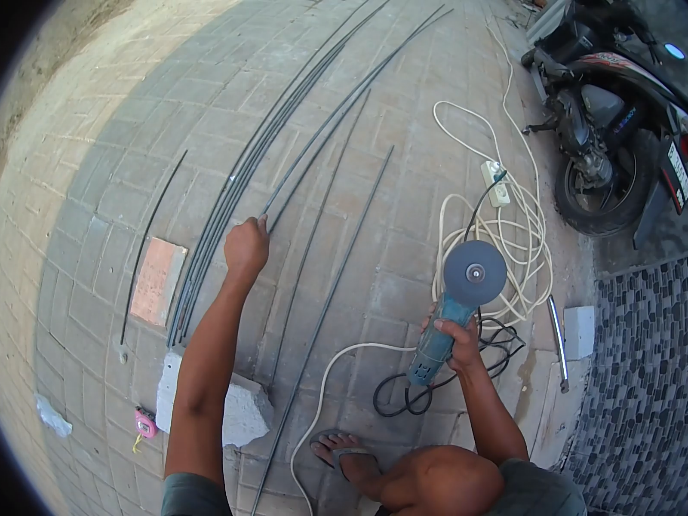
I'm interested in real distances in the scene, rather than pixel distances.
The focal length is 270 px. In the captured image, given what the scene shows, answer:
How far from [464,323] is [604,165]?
34.29 inches

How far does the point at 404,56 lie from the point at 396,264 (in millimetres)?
944

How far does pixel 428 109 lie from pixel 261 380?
3.220 ft

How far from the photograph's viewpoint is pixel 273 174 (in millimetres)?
653

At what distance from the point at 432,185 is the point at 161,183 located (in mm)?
791

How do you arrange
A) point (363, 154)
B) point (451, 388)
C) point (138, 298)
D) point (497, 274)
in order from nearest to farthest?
point (497, 274) → point (138, 298) → point (451, 388) → point (363, 154)

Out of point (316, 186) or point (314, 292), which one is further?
point (316, 186)

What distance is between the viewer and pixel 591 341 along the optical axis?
66.8cm

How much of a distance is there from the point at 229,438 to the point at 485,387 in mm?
515

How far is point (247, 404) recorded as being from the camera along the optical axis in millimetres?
448

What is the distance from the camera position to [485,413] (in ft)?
1.145

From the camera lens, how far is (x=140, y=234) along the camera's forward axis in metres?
0.548

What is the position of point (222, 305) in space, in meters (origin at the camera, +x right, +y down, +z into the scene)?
(-0.185, 0.070, 0.368)

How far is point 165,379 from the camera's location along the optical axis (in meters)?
0.421

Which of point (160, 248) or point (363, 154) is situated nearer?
point (160, 248)

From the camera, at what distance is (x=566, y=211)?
2.573 feet

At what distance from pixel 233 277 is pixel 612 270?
1.447 m

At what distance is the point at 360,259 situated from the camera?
2.096 ft

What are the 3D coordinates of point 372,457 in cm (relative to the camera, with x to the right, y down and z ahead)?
(5.5, 48.0, 50.5)

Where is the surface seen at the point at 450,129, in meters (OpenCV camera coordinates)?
(0.373, -0.473, 0.824)

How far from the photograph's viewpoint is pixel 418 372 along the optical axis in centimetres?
42.9

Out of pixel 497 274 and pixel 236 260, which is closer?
pixel 497 274

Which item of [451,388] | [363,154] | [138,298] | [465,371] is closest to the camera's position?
[465,371]
